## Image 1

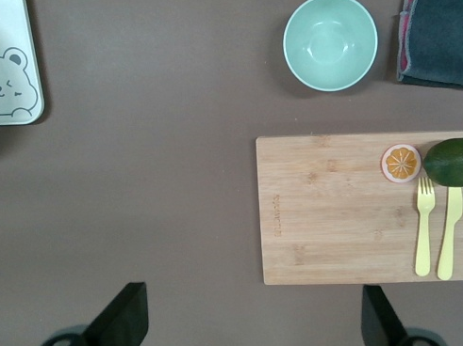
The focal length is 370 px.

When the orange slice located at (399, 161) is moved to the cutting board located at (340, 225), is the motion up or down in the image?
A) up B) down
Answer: B
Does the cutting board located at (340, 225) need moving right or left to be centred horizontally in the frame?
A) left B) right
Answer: A
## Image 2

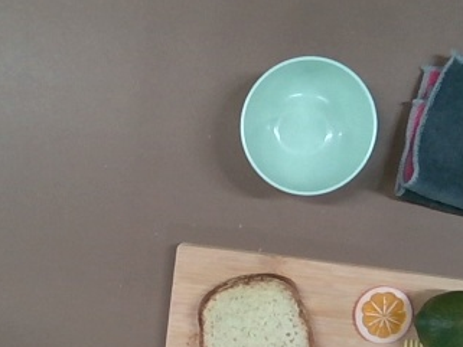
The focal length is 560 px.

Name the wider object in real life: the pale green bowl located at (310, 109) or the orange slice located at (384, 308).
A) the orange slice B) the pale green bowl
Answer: B
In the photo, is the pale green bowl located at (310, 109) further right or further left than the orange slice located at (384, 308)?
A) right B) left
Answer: B
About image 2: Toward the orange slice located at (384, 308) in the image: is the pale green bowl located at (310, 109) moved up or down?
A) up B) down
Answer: B
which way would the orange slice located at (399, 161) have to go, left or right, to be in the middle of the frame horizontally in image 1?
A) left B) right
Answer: A
